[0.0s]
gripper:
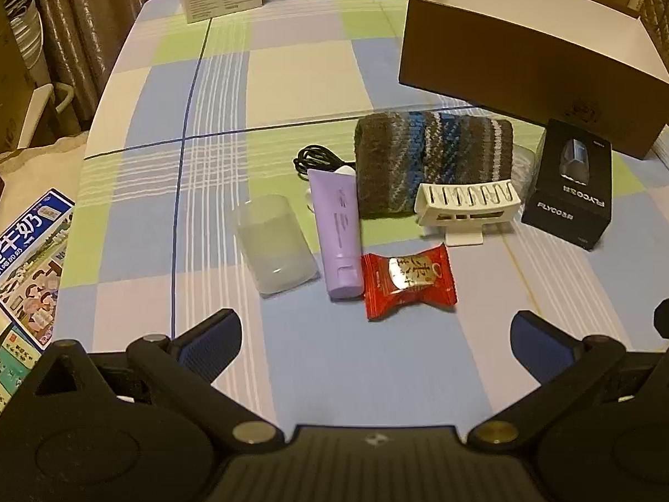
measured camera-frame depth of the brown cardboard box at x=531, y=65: 42.3 cm
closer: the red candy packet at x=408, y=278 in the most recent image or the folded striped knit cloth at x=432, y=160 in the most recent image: The red candy packet
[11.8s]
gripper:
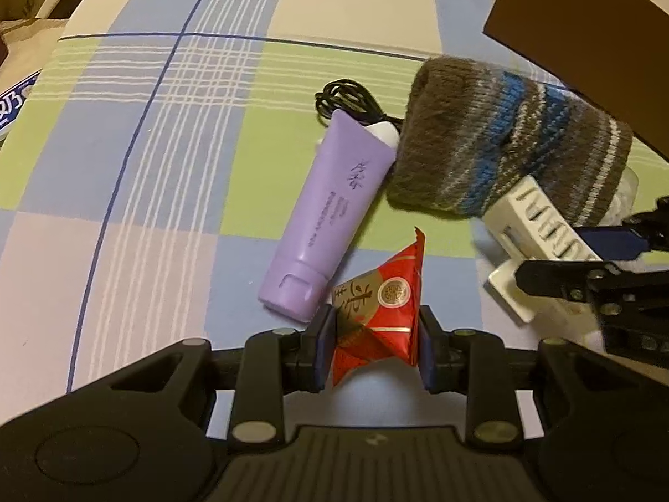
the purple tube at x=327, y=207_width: 3.4 cm
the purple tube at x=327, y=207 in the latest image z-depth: 20.3 cm
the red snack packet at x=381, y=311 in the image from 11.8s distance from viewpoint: 13.9 cm
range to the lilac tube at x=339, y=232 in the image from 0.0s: 31.8 cm
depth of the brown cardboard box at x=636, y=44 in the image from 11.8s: 27.4 cm
